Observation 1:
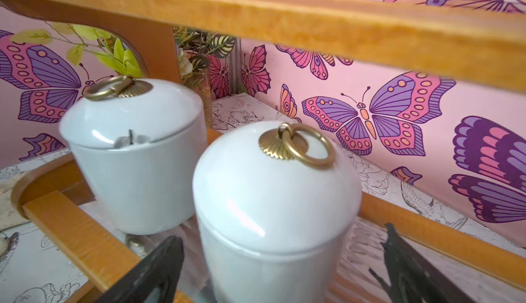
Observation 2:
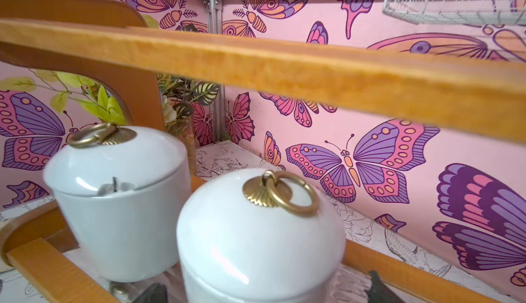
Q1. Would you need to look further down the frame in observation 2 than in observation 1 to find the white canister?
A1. Yes

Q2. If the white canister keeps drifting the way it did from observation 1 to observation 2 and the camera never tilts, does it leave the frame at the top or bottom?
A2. Bottom

